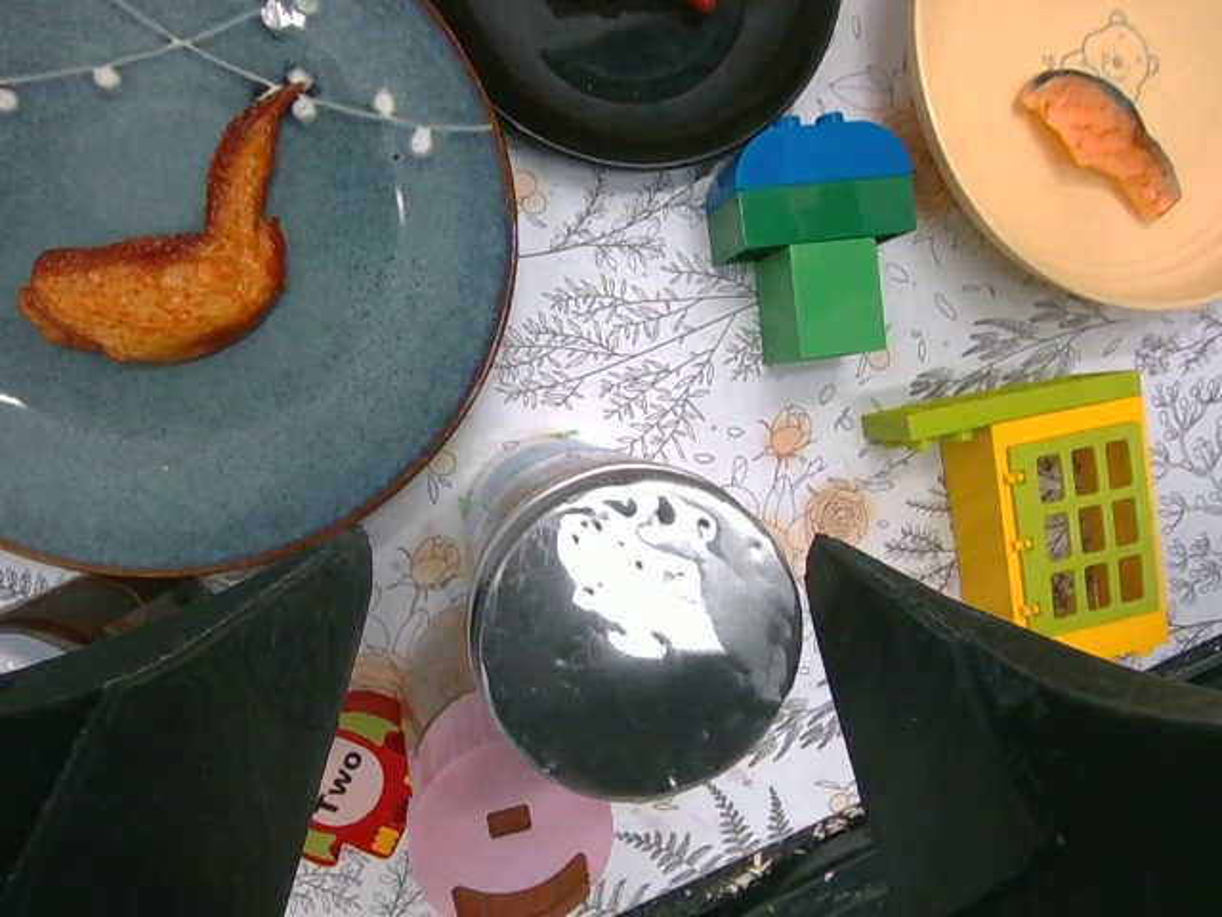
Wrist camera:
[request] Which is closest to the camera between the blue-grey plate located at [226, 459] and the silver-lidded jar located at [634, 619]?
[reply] The silver-lidded jar
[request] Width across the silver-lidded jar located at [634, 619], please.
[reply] Approximately 56 mm
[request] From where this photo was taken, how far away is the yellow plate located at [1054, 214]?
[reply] Approximately 293 mm
